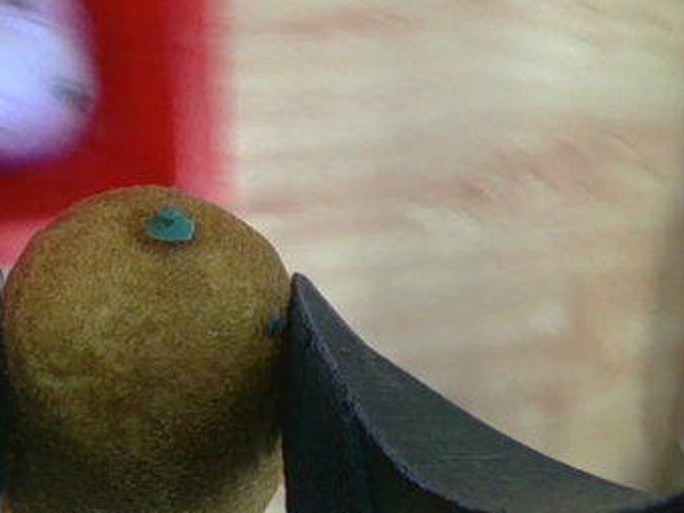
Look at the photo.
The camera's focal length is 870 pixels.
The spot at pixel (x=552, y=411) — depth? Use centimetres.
Its depth is about 48.6 cm.
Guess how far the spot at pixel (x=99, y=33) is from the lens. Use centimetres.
Looks like 28.3 cm.
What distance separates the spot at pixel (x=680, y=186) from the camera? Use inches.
19.6 in.
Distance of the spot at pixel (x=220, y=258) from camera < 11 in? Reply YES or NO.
YES
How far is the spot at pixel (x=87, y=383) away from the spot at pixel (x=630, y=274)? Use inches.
Approximately 16.5 in.
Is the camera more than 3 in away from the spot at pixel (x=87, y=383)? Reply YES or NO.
YES
